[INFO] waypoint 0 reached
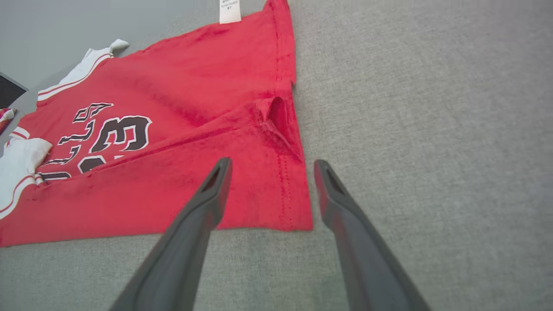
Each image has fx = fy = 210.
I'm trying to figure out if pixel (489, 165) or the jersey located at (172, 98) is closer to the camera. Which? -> Pixel (489, 165).
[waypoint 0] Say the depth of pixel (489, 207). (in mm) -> 101 mm.
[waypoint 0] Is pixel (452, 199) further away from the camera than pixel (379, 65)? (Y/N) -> N.
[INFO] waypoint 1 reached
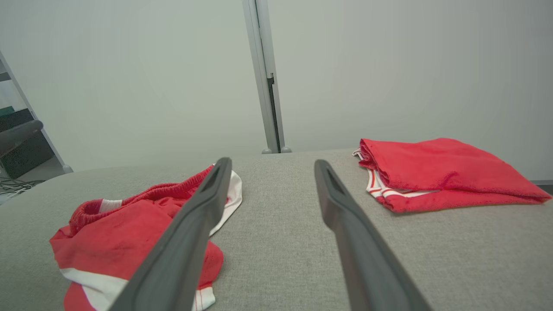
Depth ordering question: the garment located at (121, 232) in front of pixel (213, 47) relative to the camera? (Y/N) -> Y.
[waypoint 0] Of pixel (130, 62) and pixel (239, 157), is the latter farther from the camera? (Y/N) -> N.
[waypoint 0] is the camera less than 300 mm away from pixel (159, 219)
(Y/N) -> Y.
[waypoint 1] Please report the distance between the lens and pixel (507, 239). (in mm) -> 208 mm.
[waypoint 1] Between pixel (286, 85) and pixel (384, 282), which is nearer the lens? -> Pixel (384, 282).
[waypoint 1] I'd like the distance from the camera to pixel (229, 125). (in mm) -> 755 mm.
